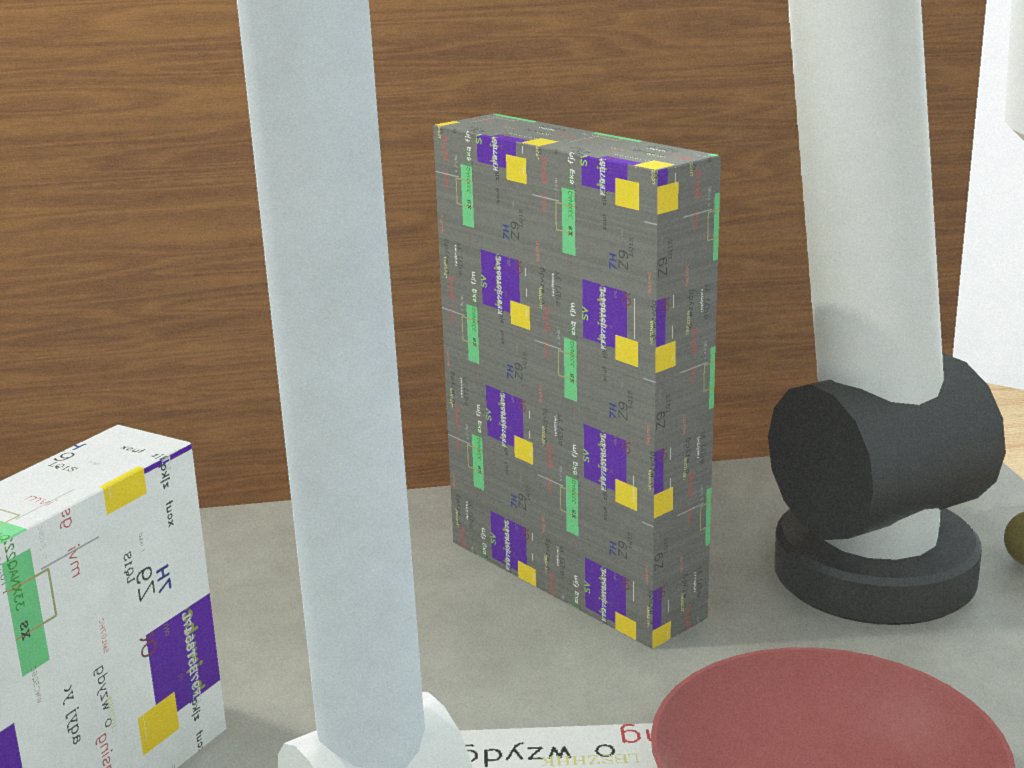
Checking: how far is the spot at (739, 464) from my camera right now? (in millimeters)
Somewhere near 1139 mm.
depth from camera for the box seen at (581, 363)
(in millimeters)
About 862 mm from the camera.
How far away does the spot at (759, 109) sit from the point where this was shot? (in millimeters)
It's roughly 1121 mm from the lens.
Say the depth of the spot at (455, 377). (in millimeters)
Close to 967 mm.
Estimate the camera's range to the spot at (684, 259). (in millimeters)
That's 804 mm.
How far does the spot at (582, 700) lie from the point of view of this shot? (in millimeters)
834 mm or so.
